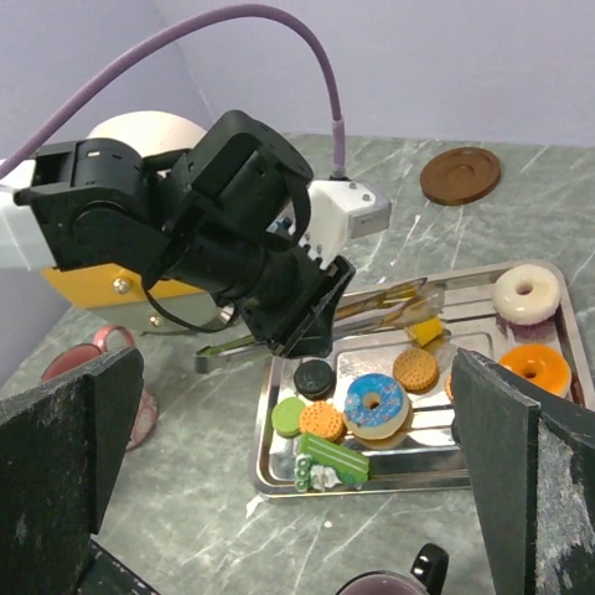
Toward the yellow treat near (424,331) in the image: is the steel tray near (420,465) moved up or down? Answer in JSON.

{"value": "up"}

Which way does the steel tray near (420,465) need to move, left or right, to be horizontally centred in the photo? Answer in JSON.

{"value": "left"}

Quick check: is the blue iced doughnut too wide for fingers that open to 28 millimetres? Answer in JSON.

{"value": true}

